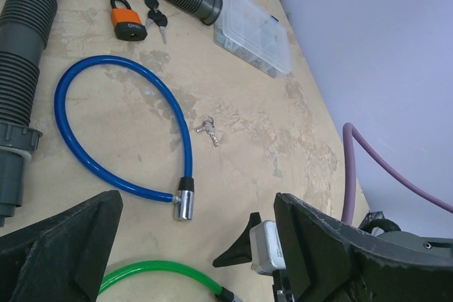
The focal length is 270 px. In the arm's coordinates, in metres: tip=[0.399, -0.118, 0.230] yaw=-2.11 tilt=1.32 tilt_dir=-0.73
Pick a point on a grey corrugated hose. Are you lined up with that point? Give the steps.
Grey corrugated hose: at (4, 94)
Where the gripper would land, going straight down: (89, 234)
Error right in the picture ≈ -0.112 m
Error up in the picture ≈ 0.113 m
Picture right, in the arm's axes = (cos(yaw), sin(yaw)) = (cos(-2.11), sin(-2.11)) = (-0.513, -0.858)
Picture up, in the arm's axes = (-sin(yaw), cos(yaw)) = (0.858, -0.513)
Move = error right · picture right + error up · picture up = -0.112 · (-0.513, -0.858) + 0.113 · (0.858, -0.513) = (0.154, 0.038) m
Target = tip + move = (0.399, -0.118) + (0.154, 0.038) = (0.553, -0.080) m
Distance to move = √(0.154² + 0.038²) = 0.159 m
Lined up (within 0.02 m)? 0.159 ≥ 0.02, so no
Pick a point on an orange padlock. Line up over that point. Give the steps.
Orange padlock: at (128, 24)
Where the gripper would land, going straight down: (89, 234)
Error right in the picture ≈ -0.007 m (measured parallel to the ground, though from here the point appears right of the landing spot)
Error up in the picture ≈ 0.293 m
Picture right, in the arm's axes = (cos(yaw), sin(yaw)) = (cos(-2.11), sin(-2.11)) = (-0.513, -0.858)
Picture up, in the arm's axes = (-sin(yaw), cos(yaw)) = (0.858, -0.513)
Move = error right · picture right + error up · picture up = -0.007 · (-0.513, -0.858) + 0.293 · (0.858, -0.513) = (0.255, -0.144) m
Target = tip + move = (0.399, -0.118) + (0.255, -0.144) = (0.654, -0.262) m
Distance to move = √(0.255² + (-0.144)²) = 0.293 m
Lined up before moving (within 0.02 m)? 0.293 ≥ 0.02, so no
